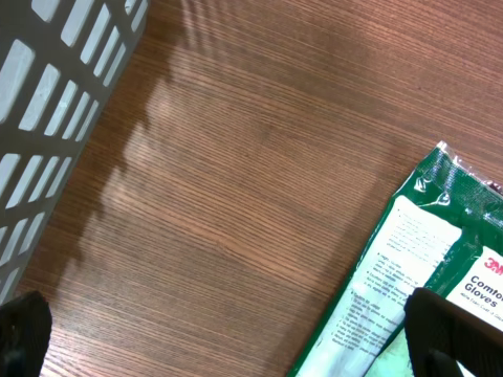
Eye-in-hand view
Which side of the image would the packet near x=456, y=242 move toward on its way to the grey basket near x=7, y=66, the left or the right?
left
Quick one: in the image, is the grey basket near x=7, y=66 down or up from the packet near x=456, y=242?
up
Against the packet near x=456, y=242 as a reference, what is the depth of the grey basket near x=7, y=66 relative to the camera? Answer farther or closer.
closer
